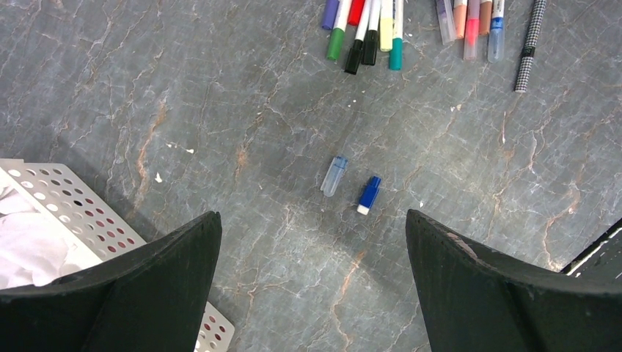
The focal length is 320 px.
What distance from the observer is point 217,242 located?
143mm

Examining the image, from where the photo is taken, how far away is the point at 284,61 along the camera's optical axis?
0.34 metres

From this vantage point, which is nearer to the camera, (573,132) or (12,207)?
(12,207)

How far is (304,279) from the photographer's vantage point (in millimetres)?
351

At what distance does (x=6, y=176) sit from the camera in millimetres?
267

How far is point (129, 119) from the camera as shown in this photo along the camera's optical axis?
1.128 feet

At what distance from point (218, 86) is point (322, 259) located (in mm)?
219

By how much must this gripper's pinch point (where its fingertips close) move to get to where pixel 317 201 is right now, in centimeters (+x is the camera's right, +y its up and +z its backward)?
(0.3, -0.8, -19.6)

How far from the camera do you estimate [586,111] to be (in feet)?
1.09

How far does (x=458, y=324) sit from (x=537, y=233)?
31.9 cm

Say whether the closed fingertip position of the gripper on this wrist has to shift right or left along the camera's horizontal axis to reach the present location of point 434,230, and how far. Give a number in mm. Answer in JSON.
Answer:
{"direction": "right", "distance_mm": 44}

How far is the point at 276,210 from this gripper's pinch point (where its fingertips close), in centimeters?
20.2

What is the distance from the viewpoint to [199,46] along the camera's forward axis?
0.34m

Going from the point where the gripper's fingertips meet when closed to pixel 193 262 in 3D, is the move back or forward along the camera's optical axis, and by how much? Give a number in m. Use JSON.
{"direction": "back", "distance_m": 0.036}

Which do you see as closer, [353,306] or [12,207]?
[12,207]

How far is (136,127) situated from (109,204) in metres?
0.09

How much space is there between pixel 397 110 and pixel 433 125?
0.04 m

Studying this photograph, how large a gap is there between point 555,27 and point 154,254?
418 millimetres

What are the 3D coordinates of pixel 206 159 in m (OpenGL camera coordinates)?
(-0.119, 0.019, -0.345)

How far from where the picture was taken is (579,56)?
1.076 feet

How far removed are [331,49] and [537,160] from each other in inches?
9.76

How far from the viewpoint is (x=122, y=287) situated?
73 mm

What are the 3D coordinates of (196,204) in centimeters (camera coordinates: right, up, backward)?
(-13.2, -3.1, -34.9)

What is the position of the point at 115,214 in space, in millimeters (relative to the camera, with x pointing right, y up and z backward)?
(-218, -41, -342)
